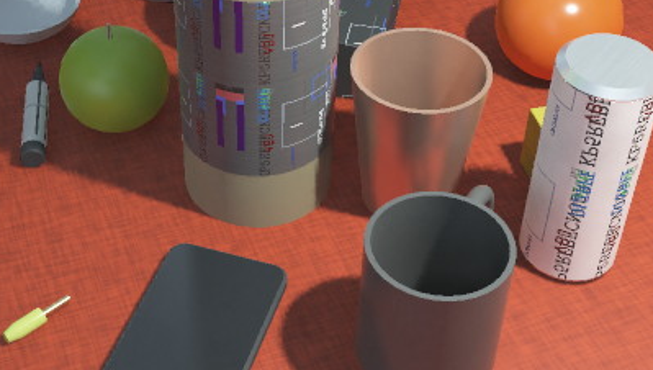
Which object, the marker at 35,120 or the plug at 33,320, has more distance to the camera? The marker.
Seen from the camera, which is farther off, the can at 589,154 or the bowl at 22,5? The bowl.
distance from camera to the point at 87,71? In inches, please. 26.4 inches.
